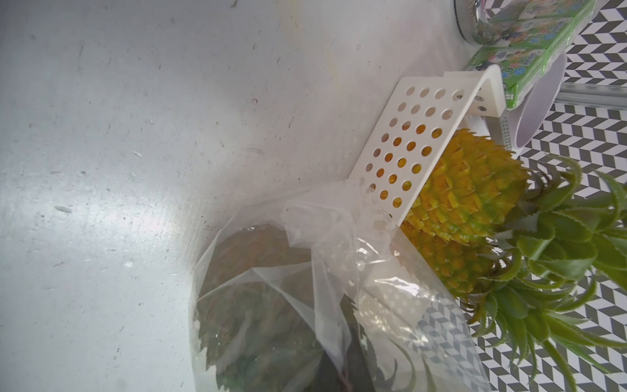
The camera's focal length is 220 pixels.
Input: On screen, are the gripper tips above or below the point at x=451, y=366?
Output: above
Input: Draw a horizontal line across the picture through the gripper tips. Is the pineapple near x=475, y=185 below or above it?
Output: above
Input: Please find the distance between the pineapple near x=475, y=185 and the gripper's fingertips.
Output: 6 in
